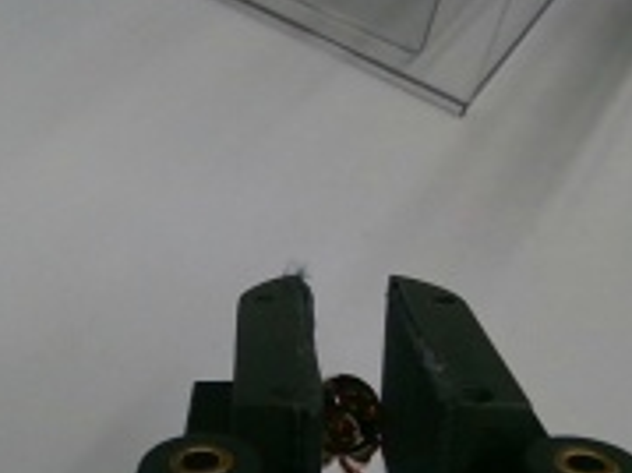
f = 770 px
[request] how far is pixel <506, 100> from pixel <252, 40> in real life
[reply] That's roughly 3.8 inches.
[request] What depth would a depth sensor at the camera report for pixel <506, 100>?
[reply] About 11.3 inches.
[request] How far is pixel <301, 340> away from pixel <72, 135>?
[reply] 6.7 inches or so.
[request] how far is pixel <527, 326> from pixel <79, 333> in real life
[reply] About 4.9 inches.
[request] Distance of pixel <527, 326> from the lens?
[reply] Maybe 8.6 inches.
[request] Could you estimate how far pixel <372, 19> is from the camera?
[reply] Maybe 12.1 inches.
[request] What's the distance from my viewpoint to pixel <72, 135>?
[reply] Maybe 9.4 inches.
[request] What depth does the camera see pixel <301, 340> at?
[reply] Around 3.6 inches.
